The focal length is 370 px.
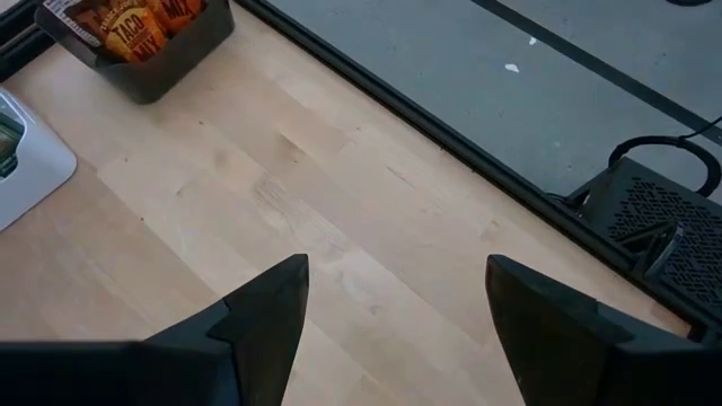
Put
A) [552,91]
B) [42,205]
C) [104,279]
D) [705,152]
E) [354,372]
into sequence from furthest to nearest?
[552,91]
[705,152]
[42,205]
[104,279]
[354,372]

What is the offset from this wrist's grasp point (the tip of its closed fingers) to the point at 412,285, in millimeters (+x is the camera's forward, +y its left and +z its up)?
(287, -43, -68)

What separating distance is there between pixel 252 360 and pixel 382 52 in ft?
5.32

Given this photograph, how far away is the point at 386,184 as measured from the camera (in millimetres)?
435

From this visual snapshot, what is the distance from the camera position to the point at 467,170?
1.434ft

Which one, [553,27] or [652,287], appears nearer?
[652,287]

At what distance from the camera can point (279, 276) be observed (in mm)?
87

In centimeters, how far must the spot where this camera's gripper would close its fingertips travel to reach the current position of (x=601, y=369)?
5.7

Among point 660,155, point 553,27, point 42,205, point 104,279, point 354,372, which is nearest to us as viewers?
point 354,372

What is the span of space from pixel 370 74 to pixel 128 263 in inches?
14.34

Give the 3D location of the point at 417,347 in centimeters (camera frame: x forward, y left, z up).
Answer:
(37.6, -5.7, -14.7)

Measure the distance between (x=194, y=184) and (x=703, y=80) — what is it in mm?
1912

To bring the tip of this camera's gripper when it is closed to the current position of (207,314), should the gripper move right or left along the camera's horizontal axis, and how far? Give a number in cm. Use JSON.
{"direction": "left", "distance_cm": 4.0}

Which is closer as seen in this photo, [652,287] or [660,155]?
[652,287]

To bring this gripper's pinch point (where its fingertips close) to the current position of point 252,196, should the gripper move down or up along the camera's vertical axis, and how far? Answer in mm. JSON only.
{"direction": "up", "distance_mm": 29}

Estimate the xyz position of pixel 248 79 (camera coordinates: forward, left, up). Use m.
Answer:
(0.488, 0.152, 0.169)

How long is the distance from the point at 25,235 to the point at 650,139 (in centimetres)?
144.3

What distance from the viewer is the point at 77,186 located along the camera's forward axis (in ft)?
1.45

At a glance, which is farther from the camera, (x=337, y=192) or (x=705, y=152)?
(x=705, y=152)

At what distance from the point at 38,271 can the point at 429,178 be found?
1.506 ft

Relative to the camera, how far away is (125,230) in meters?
0.42

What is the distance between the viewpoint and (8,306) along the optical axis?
399mm

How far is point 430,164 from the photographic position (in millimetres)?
441

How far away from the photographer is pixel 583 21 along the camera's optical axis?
5.117 feet

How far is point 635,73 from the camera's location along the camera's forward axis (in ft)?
4.81

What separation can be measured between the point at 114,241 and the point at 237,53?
288 mm

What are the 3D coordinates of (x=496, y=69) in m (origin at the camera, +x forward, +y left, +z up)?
(1.493, -0.551, 0.558)
